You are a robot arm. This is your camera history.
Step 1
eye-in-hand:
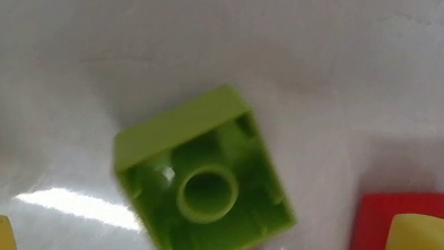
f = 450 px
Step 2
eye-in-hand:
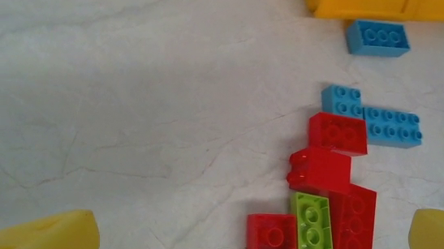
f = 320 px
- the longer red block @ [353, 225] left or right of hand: right
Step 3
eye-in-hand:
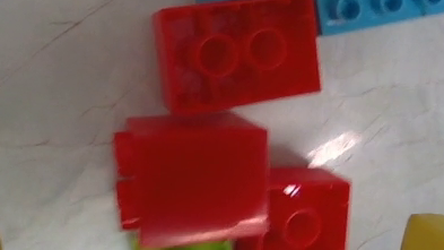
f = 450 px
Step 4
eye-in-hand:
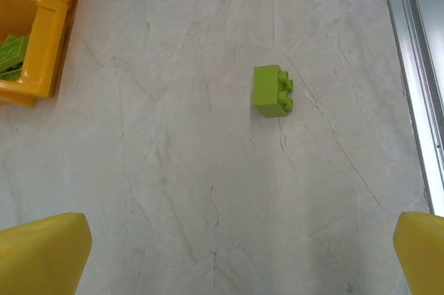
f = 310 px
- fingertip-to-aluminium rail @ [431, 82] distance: 7 inches
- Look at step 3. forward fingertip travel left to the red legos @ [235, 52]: 2 inches
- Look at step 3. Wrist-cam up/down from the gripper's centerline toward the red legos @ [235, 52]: up
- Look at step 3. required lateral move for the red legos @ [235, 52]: right
